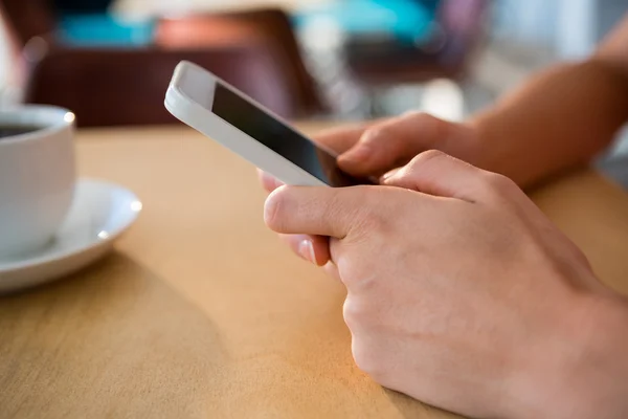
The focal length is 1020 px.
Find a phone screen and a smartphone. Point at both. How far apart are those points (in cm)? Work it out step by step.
Phone screen: at (278, 137), depth ~ 44.1 cm
Smartphone: at (250, 130), depth ~ 41.7 cm
Gap in the image plane ~ 1.1 cm
Depth gap = 44.1 - 41.7 = 2.4 cm
Total distance = sqrt(gap in the image plane**2 + depth gap**2) = sqrt(1.1**2 + 2.4**2) = 2.6 cm
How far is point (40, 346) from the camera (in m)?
0.420
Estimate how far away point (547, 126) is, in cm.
58.2
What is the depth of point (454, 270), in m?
0.371
